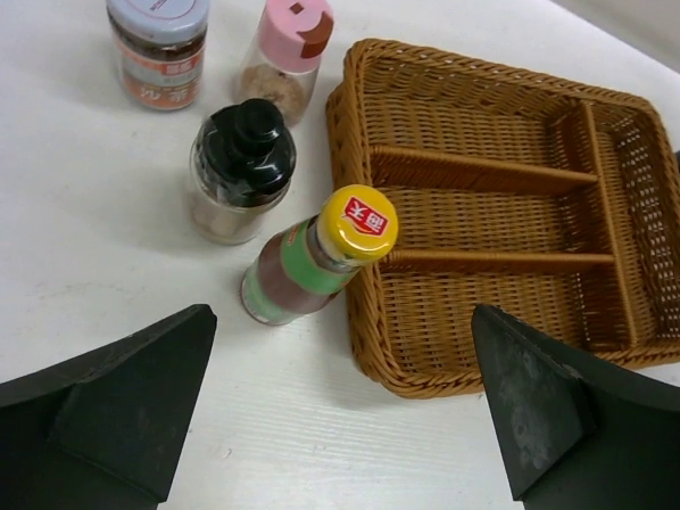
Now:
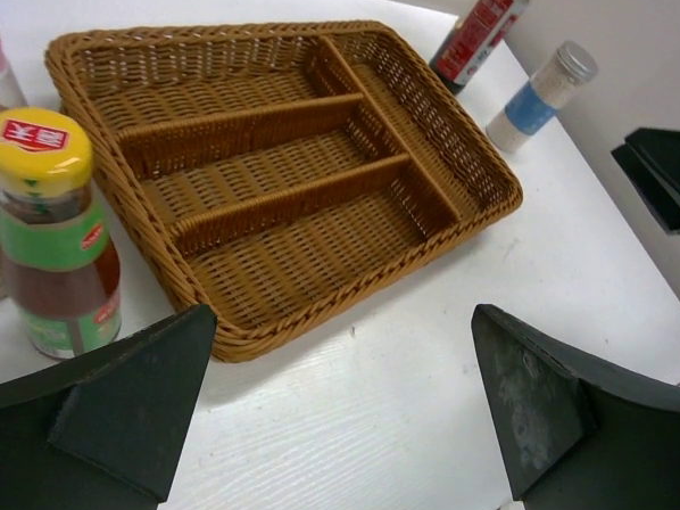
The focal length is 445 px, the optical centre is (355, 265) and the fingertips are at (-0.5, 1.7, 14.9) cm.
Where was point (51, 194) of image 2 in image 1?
[351, 263]
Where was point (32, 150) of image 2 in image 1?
[359, 231]
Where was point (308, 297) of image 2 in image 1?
[457, 351]
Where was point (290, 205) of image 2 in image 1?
[482, 264]
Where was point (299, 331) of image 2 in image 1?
[446, 393]
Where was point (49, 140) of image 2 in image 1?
[373, 224]
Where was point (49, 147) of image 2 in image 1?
[371, 231]
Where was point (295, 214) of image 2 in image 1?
[479, 269]
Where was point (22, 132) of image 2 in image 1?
[358, 211]
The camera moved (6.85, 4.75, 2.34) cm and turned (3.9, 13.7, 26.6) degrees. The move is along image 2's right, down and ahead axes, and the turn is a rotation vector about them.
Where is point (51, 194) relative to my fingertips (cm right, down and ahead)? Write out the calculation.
In image 1: (351, 263)
Lens distortion: small
With the camera's turn undone = (351, 263) rotated by (-3.9, -13.7, -26.6) degrees = (253, 320)
Parallax in x = 253 - 51 = 202 px
Pixels from centre = 253 - 355 = -102 px
Depth = (focal length · move right - pixels from centre · move ahead) / parallax = (445 · 6.85 - (-102) · 2.34) / 202 = (3048.25 - (-238.68)) / 202 = 3286.93 / 202 = 16.3 cm
Right of the camera ≈ -11.3 cm
Down from the camera ≈ -2.7 cm
From the fingertips = (right, down, depth) - fingertips = (-11.3, -2.7, 16.3) - (-0.5, 1.7, 14.9) = (-10.8, -4.4, 1.4) cm
Would the fingertips close on that exact spot? no
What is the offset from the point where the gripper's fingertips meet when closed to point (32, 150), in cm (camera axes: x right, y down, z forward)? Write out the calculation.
In image 1: (359, 231)
Lens distortion: small
With the camera's turn undone = (359, 231) rotated by (-3.9, -13.7, -26.6) degrees = (245, 287)
Parallax in x = 245 - 32 = 213 px
Pixels from centre = 245 - 355 = -110 px
Depth = (focal length · move right - pixels from centre · move ahead) / parallax = (445 · 6.85 - (-110) · 2.34) / 213 = (3048.25 - (-257.4)) / 213 = 3305.65 / 213 = 15.5 cm
Right of the camera ≈ -11.4 cm
Down from the camera ≈ -4.1 cm
From the fingertips = (right, down, depth) - fingertips = (-11.4, -4.1, 15.5) - (-0.5, 1.7, 14.9) = (-10.9, -5.8, 0.6) cm
Would the fingertips close on that exact spot? no
